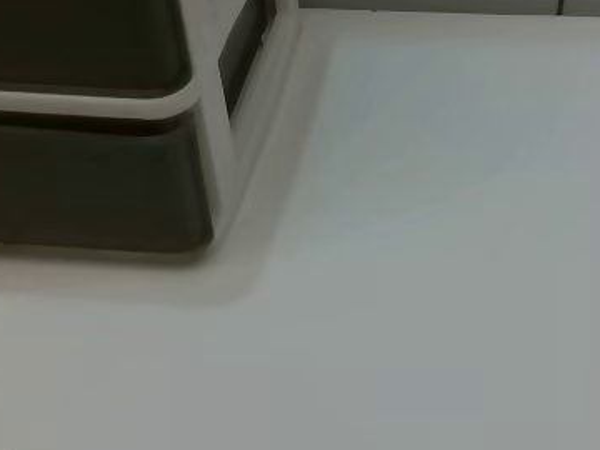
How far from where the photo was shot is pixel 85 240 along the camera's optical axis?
536 millimetres

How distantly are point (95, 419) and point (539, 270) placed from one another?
22.8cm

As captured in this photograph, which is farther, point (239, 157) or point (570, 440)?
point (239, 157)

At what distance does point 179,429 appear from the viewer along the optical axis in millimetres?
457

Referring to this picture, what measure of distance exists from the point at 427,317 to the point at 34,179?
0.205 metres

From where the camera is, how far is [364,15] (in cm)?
69.7

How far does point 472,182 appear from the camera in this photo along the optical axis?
560 millimetres

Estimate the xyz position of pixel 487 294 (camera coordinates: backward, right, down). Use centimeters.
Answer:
(-49.7, 9.4, 3.5)

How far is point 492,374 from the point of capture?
461mm

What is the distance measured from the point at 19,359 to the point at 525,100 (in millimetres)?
327

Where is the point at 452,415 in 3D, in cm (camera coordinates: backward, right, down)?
(-44.6, 6.8, 8.6)

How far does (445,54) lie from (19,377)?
0.336 metres

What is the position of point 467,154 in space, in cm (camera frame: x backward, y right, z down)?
(-57.8, 9.7, -4.1)

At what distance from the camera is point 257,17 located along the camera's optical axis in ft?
2.110

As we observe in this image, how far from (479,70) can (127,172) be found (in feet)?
0.829

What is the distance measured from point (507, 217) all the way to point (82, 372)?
233mm

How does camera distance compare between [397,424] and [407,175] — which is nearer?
[397,424]

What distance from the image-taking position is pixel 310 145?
59.8 centimetres

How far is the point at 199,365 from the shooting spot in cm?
48.3

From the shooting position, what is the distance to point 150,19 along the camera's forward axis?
0.452 metres

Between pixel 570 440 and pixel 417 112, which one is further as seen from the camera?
pixel 417 112
